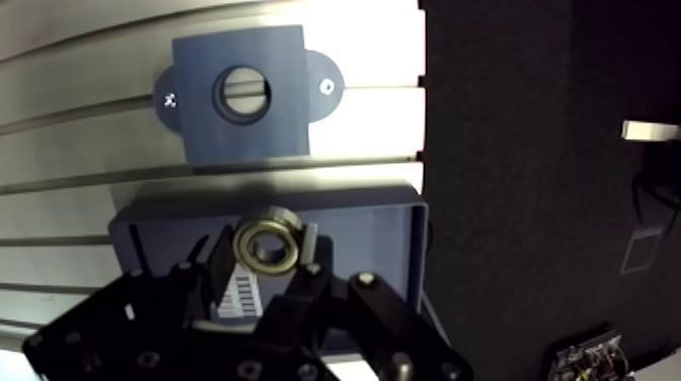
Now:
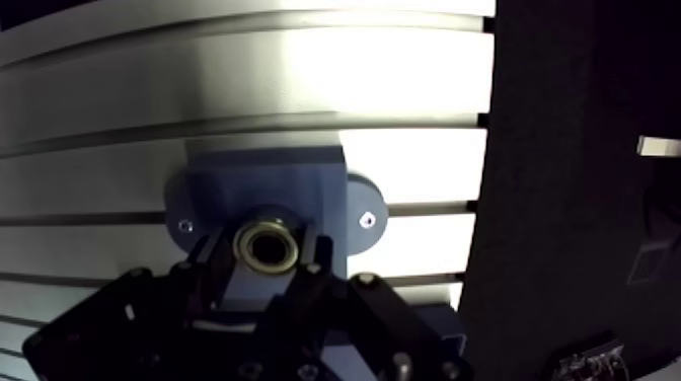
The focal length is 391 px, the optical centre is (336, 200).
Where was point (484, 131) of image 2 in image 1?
[423, 14]
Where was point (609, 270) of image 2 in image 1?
[602, 258]
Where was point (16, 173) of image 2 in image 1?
[24, 79]
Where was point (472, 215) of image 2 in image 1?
[422, 91]
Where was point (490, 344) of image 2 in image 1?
[486, 337]
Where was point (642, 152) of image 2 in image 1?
[627, 136]
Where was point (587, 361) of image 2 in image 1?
[584, 352]
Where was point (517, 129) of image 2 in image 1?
[500, 115]
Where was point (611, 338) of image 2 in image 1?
[608, 329]
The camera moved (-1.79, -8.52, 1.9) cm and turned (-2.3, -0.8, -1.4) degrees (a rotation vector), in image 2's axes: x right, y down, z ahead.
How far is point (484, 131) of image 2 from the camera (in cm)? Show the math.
In image 1: (423, 14)
Lens distortion: too large to triangulate
Estimated depth ~ 19.0 cm
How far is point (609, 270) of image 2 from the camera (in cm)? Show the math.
In image 1: (602, 258)
Lens distortion: too large to triangulate
Estimated depth ~ 148.6 cm
